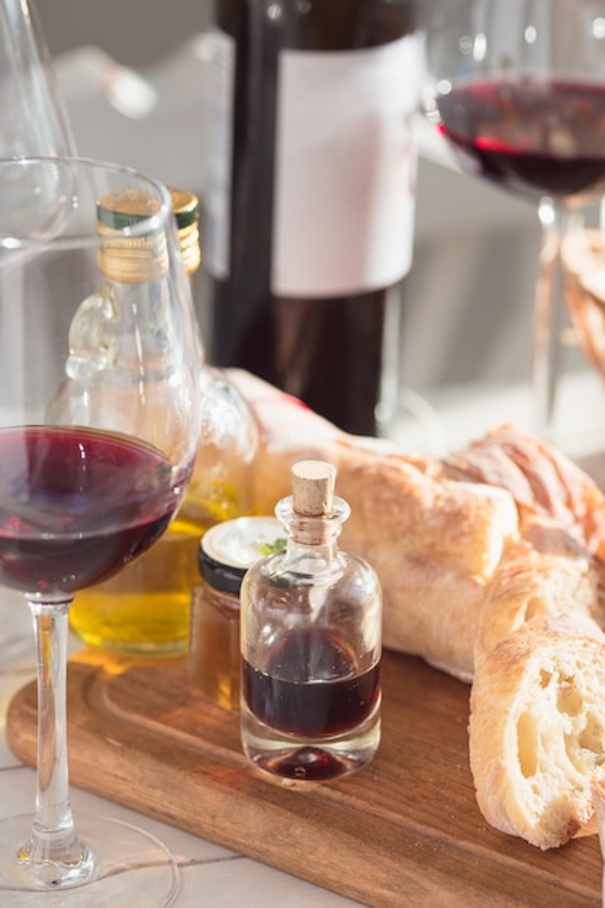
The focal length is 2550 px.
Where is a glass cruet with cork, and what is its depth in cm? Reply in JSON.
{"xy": [311, 641], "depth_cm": 85.1}
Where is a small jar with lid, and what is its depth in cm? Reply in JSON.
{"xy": [225, 602], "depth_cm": 89.7}
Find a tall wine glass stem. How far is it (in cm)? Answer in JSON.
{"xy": [51, 785], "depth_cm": 82.9}
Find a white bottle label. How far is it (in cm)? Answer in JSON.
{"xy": [325, 166], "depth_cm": 111.4}
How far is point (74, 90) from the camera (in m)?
1.485
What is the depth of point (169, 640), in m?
0.943
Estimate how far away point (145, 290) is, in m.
0.773
